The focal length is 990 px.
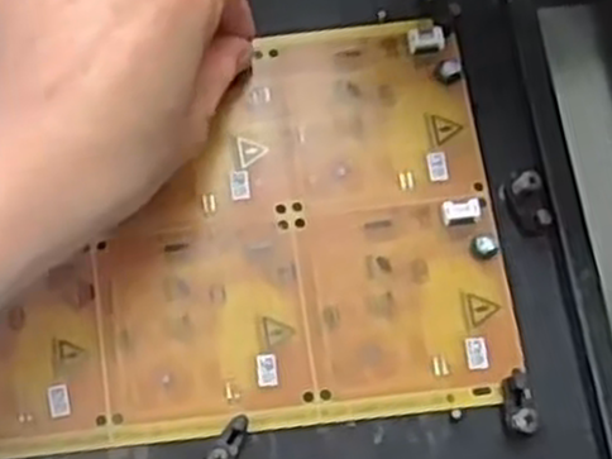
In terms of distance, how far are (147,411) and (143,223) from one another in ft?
0.219

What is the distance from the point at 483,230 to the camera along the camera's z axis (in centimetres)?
36.0

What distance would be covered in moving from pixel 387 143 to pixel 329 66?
37 mm

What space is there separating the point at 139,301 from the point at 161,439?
1.89 inches

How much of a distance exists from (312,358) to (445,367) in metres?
0.045

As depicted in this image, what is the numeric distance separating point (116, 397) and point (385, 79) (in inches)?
6.01

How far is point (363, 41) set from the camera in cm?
37.8

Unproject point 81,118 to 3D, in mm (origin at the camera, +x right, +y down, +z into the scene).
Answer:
(-61, -30, 262)

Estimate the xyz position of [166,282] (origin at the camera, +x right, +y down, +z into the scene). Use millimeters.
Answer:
(-49, 19, 343)

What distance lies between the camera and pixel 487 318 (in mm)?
354

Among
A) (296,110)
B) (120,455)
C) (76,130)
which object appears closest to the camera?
(76,130)

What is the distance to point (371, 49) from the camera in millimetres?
378

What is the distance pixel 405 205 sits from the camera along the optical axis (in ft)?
1.184

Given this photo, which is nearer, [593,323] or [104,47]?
[104,47]

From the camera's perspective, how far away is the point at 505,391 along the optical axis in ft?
1.126

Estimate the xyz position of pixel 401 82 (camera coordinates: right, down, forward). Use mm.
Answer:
(34, -54, 375)

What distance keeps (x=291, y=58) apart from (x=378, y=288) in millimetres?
92

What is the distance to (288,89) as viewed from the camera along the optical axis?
14.55 inches

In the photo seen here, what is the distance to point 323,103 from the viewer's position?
1.212 feet

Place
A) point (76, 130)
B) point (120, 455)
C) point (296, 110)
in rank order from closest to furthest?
point (76, 130) → point (120, 455) → point (296, 110)

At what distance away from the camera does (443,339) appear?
13.77 inches

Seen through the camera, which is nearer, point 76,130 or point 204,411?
point 76,130

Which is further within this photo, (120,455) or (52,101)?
(120,455)
